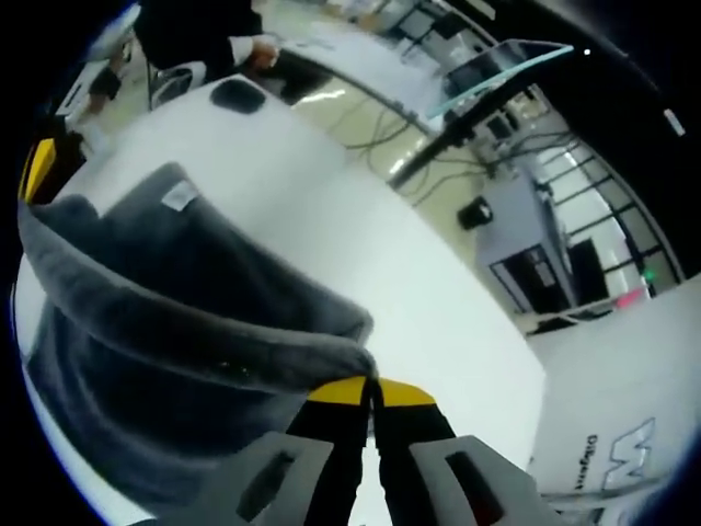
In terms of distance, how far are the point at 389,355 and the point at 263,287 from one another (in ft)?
0.538

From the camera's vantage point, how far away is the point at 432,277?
14.04 inches

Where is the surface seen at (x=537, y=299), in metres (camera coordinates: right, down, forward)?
(1.674, 0.251, 1.812)

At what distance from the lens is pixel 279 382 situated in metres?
0.104

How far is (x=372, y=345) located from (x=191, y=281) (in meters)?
0.206

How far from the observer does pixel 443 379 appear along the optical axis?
305mm

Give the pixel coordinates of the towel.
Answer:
(164, 318)

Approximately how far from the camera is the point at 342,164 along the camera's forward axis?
0.327m

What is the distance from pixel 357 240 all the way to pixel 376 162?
1519mm

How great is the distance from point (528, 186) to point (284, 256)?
2.388 meters

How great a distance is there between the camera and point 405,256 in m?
0.338

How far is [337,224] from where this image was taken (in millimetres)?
289

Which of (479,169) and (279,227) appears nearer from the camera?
(279,227)

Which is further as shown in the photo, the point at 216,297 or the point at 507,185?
the point at 507,185

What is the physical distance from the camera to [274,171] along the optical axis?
0.259 meters

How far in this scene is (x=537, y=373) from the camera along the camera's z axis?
536 millimetres

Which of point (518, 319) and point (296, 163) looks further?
point (518, 319)

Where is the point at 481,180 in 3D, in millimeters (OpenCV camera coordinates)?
(1654, -1334, 2837)
